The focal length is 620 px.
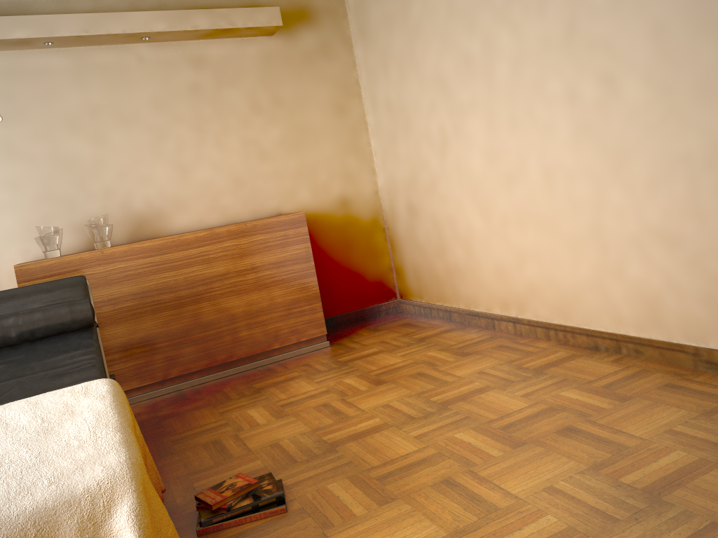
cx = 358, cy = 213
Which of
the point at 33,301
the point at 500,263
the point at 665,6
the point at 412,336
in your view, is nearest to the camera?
the point at 665,6

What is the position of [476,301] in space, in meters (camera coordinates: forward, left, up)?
(3.84, -0.73, -0.55)

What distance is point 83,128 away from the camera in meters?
3.87

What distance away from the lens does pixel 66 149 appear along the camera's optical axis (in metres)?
3.83

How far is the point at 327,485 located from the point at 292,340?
1.87 m

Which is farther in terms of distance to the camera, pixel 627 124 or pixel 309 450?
pixel 627 124

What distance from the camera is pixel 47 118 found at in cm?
379

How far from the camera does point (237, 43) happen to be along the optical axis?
432 centimetres

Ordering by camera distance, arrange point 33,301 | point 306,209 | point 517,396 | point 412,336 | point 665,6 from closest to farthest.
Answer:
1. point 665,6
2. point 517,396
3. point 33,301
4. point 412,336
5. point 306,209

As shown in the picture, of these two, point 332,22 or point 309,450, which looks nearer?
point 309,450

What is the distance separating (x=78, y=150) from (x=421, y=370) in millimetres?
2483

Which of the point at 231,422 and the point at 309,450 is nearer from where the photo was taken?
the point at 309,450

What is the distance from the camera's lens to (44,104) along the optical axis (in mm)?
3785

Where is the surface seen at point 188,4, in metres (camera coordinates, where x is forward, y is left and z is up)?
(4.19, 1.15, 1.41)

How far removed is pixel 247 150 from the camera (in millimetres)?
4311

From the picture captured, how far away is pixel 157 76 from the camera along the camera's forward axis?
4.08 meters

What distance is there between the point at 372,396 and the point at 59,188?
2.33 m

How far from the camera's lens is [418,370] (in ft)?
10.4

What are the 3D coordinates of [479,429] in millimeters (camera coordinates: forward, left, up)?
(2318, -453, -808)

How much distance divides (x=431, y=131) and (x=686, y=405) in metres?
2.24

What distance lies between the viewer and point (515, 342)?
3.36 meters

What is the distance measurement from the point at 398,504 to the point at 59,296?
6.07ft

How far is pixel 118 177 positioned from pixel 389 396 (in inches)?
89.0
